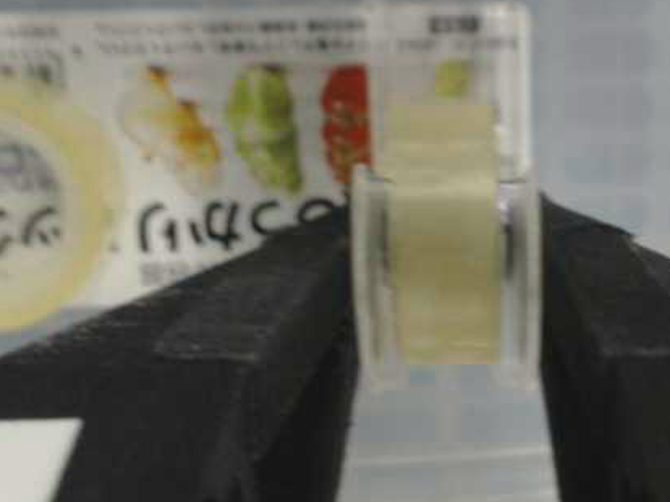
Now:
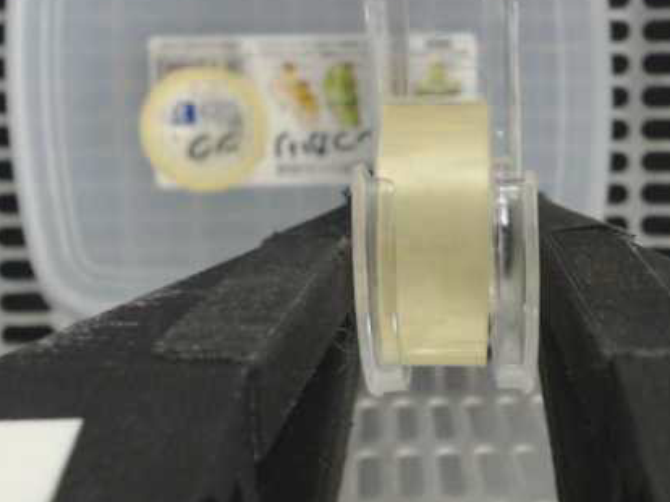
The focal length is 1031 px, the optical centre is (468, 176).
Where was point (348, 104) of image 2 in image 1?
[278, 144]
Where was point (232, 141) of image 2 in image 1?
[49, 223]
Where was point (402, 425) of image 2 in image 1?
out of view
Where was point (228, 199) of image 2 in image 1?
[52, 333]
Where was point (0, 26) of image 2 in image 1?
out of view
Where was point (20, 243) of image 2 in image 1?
out of view
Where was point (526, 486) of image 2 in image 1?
out of view
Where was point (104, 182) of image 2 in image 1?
out of view
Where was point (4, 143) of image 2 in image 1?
out of view
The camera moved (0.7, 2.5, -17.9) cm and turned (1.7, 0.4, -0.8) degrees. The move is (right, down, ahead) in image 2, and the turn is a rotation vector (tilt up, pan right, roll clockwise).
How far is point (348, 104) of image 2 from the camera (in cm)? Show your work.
Same point in image 1: (278, 144)
Lens distortion: small
With the camera's turn undone = (278, 144) rotated by (-1.7, -0.4, 0.8) degrees = (271, 172)
Shift in x = 271 − 348 = -77 px
Pixels from centre = 271 − 468 = -197 px
Depth = (focal length × move right − pixels from centre × move ahead) ÷ shift = (1031 × 0.7 − (-197) × (-17.9)) ÷ (-77) = (721.7 − 3526.3) ÷ (-77) = -2804.6 ÷ (-77) = 36.4 cm
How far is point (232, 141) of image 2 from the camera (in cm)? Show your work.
Same point in image 1: (49, 223)
Lens distortion: small
With the camera's turn undone = (49, 223) rotated by (-1.7, -0.4, 0.8) degrees = (39, 248)
Shift in x = 39 − 232 = -193 px
Pixels from centre = 39 − 468 = -429 px
Depth = (focal length × move right − pixels from centre × move ahead) ÷ shift = (1031 × 0.7 − (-429) × (-17.9)) ÷ (-193) = (721.7 − 7679.1) ÷ (-193) = -6957.4 ÷ (-193) = 36.0 cm
